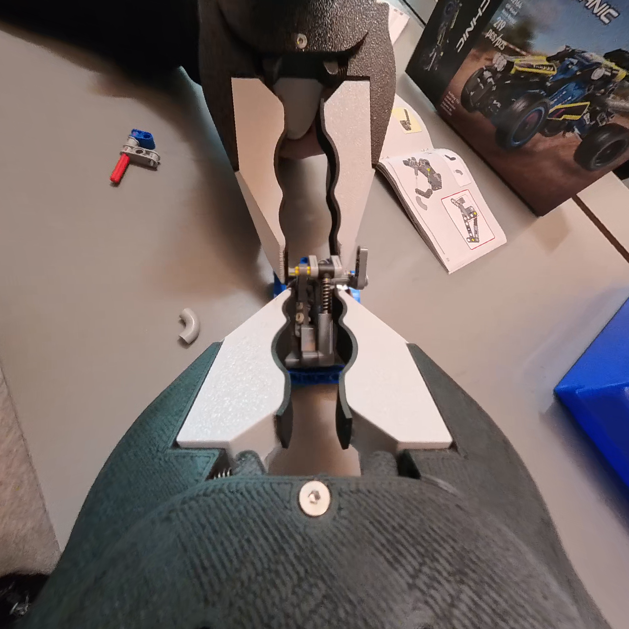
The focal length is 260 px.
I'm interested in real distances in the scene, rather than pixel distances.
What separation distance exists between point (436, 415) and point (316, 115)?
161 mm

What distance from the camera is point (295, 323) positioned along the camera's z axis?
144 mm

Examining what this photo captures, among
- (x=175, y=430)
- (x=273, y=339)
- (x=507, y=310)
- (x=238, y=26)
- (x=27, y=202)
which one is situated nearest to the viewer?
(x=175, y=430)

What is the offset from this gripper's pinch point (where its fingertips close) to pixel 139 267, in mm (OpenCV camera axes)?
(-108, -15, 9)

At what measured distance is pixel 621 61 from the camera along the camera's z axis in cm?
22.0

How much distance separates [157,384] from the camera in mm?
142

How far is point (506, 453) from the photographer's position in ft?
0.201

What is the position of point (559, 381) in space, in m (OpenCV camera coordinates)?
(0.212, 0.058, 0.228)

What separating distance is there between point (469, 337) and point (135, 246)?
0.254 metres

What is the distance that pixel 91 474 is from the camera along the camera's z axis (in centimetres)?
12.2

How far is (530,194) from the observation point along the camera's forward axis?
1.011 ft

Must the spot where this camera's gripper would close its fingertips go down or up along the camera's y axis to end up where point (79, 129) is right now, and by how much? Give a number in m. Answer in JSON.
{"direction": "up", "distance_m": 0.114}

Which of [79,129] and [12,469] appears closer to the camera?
[12,469]

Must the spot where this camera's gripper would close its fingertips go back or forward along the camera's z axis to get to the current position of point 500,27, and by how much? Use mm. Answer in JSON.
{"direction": "forward", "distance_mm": 108}

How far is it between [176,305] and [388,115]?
0.159 metres

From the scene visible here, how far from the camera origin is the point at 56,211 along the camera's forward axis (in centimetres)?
16.0

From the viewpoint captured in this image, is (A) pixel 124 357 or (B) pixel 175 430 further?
(A) pixel 124 357

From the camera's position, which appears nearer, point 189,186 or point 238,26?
point 238,26

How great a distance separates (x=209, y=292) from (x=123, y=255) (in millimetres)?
55

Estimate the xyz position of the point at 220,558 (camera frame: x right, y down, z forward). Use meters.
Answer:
(-0.015, 0.039, 0.042)

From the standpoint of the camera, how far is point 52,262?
14.9cm

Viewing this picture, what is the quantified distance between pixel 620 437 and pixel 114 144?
407 millimetres

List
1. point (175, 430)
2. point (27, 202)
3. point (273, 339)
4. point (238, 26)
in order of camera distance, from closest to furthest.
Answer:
point (175, 430), point (273, 339), point (238, 26), point (27, 202)

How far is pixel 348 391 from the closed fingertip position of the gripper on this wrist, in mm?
86

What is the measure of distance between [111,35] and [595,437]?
48.5 cm

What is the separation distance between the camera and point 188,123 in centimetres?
21.4

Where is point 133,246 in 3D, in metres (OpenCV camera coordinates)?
(-0.114, -0.043, 0.165)
